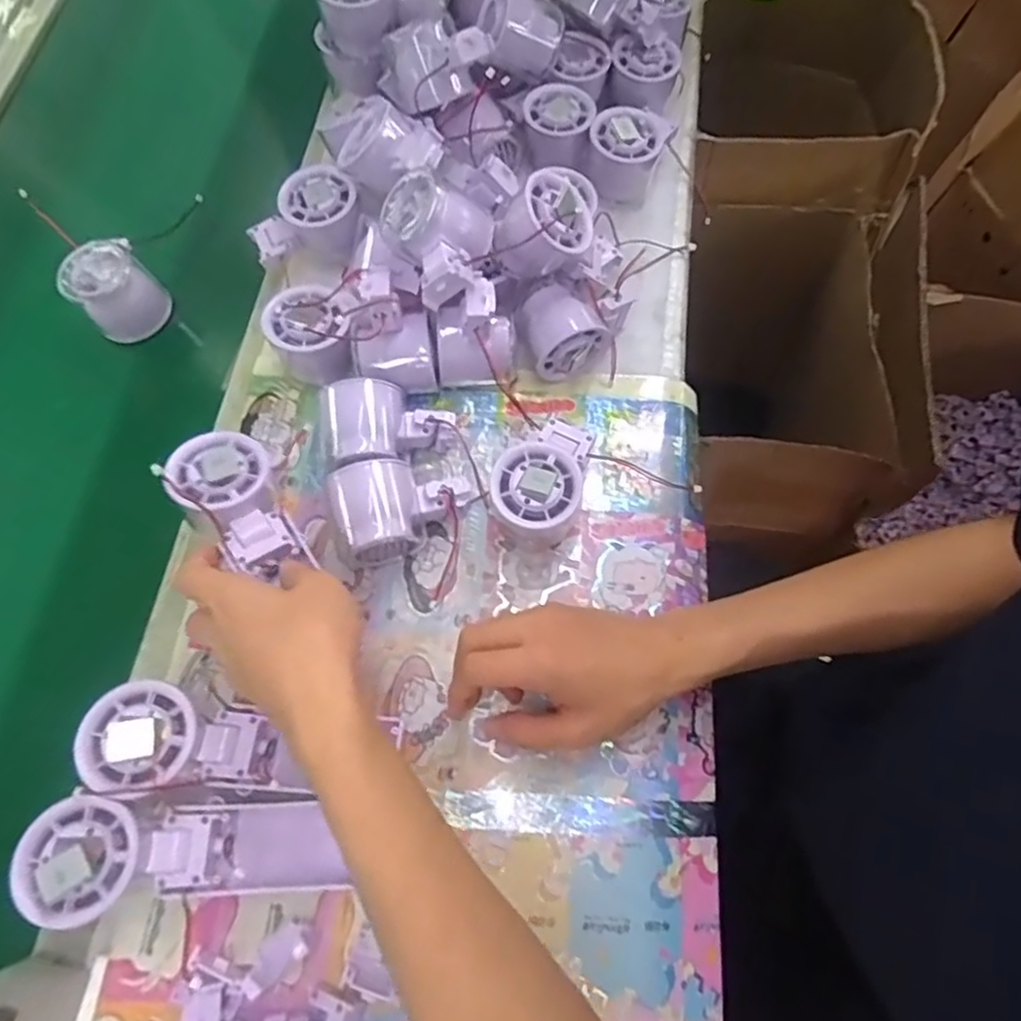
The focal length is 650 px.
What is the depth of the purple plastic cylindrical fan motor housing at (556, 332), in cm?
48.3
